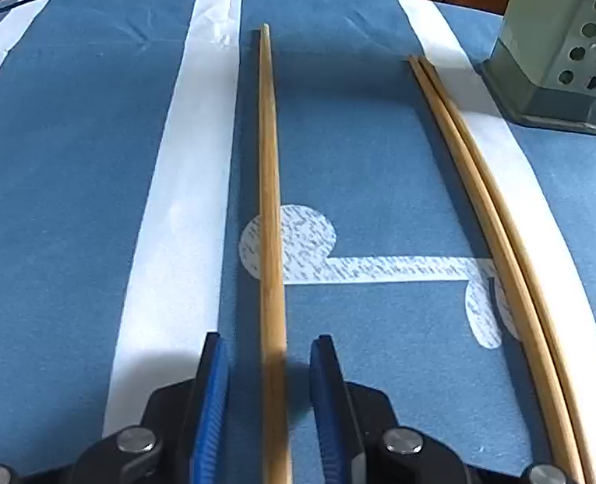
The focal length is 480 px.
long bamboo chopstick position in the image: [271, 227]
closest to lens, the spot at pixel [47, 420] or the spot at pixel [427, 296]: The spot at pixel [47, 420].
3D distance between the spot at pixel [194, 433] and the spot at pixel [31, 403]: 0.067 m.
